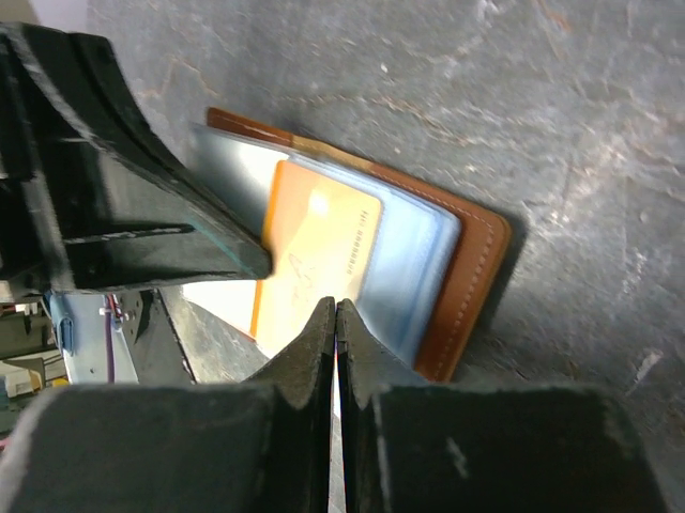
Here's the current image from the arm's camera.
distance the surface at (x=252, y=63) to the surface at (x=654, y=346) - 20.1 cm
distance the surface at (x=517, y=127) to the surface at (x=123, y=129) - 14.8 cm
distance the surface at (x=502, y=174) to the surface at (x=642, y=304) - 4.6 cm
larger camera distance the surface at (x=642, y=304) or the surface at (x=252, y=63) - the surface at (x=252, y=63)
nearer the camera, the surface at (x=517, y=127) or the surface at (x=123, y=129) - the surface at (x=517, y=127)
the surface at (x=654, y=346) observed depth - 9.2 cm
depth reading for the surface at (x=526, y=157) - 11.0 cm
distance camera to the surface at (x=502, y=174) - 11.5 cm
